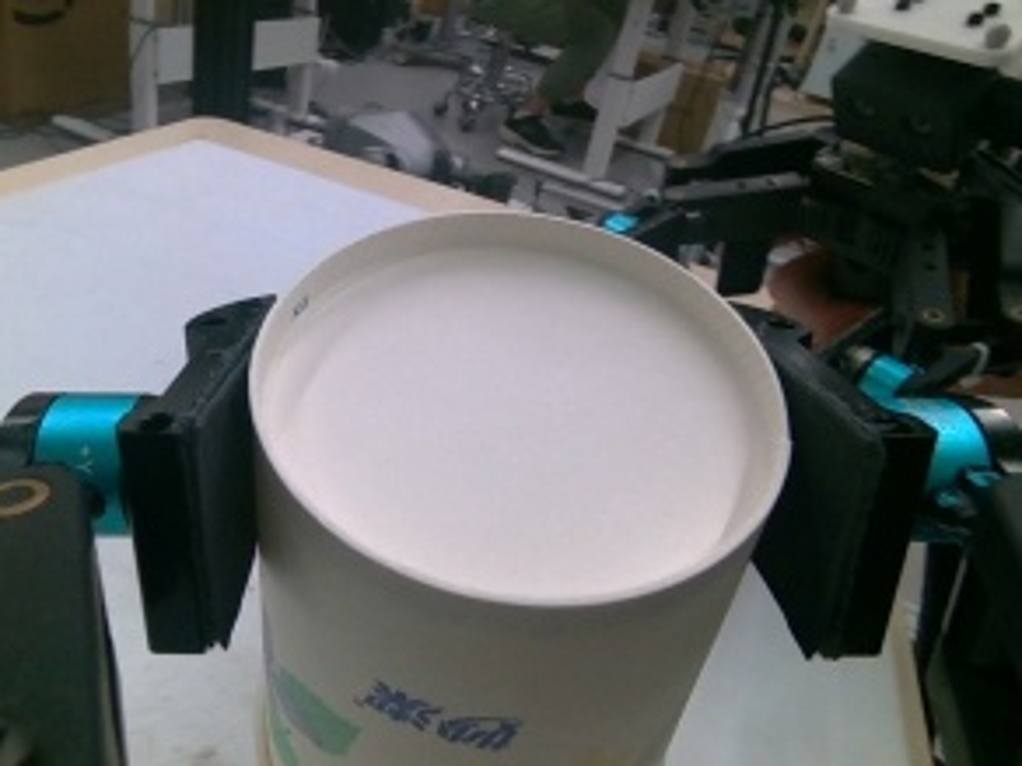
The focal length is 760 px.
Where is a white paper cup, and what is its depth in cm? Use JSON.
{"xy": [519, 407], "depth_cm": 8.8}
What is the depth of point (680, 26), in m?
3.06
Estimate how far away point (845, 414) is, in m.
0.08
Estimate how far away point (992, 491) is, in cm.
6.7
